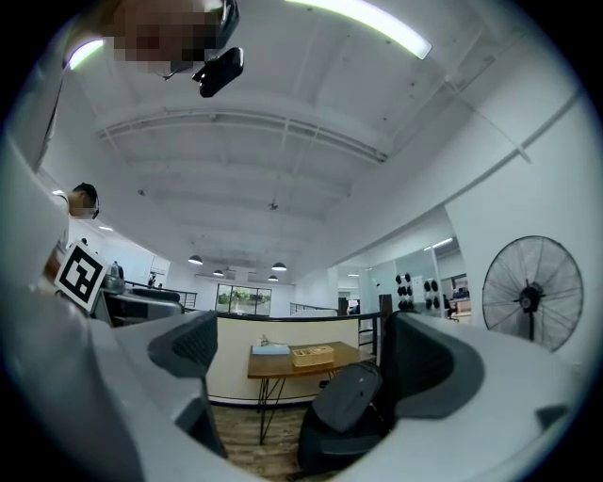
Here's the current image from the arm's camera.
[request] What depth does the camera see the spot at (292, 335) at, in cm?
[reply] 136.2
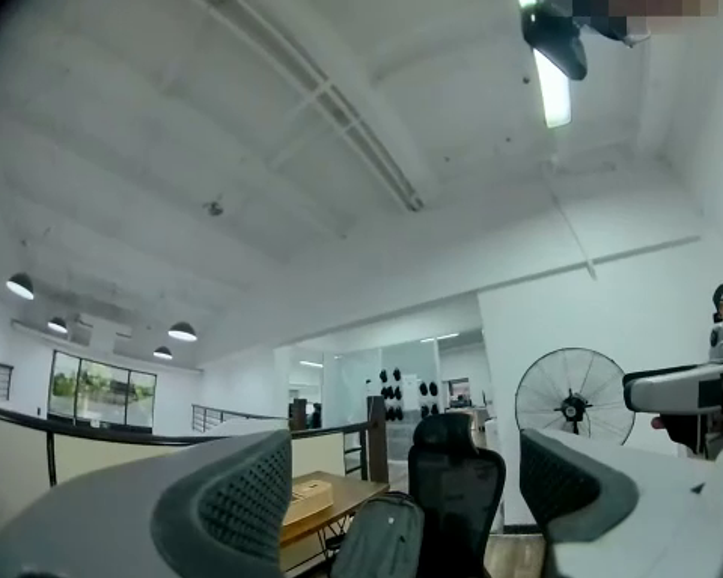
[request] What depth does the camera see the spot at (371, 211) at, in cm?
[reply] 314.6
